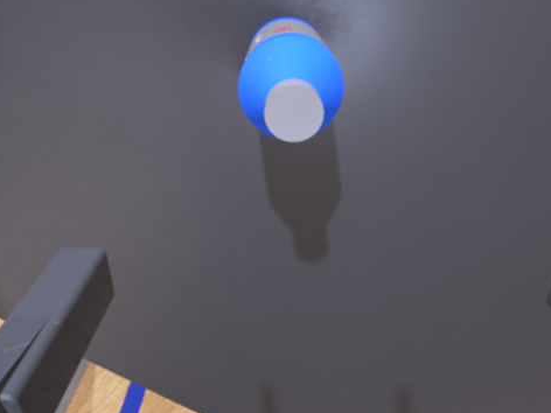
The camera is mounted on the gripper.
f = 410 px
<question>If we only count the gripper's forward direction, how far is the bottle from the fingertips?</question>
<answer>5.6in</answer>
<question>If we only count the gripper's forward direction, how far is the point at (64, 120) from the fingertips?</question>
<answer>10.5in</answer>
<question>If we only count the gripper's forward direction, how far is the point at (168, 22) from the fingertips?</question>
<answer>10.6in</answer>
